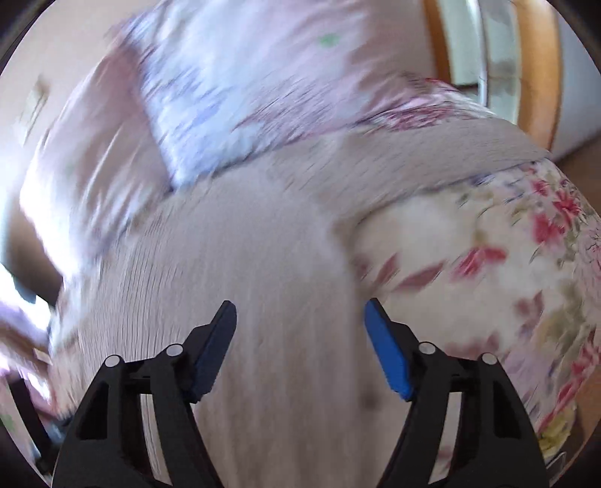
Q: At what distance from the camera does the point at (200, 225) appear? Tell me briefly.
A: Close to 26.6 cm.
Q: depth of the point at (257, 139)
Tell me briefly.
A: Close to 30.1 cm.
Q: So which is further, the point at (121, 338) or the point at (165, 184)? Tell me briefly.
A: The point at (165, 184) is farther.
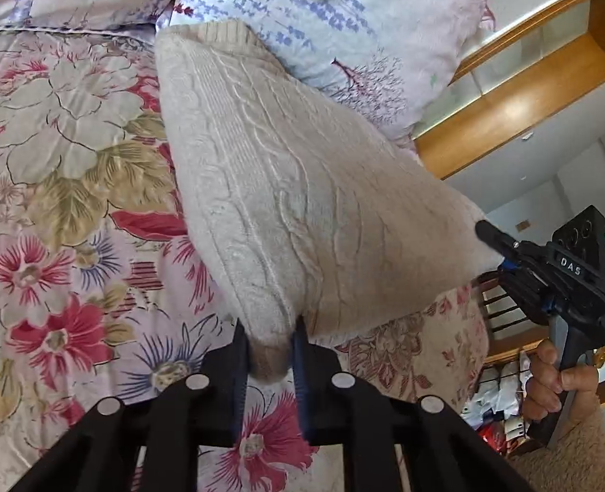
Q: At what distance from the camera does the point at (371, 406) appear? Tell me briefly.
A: Close to 6.9 cm.
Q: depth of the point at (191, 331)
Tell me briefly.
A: Close to 12.9 cm.
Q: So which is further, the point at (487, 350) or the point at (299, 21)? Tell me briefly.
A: The point at (487, 350) is farther.
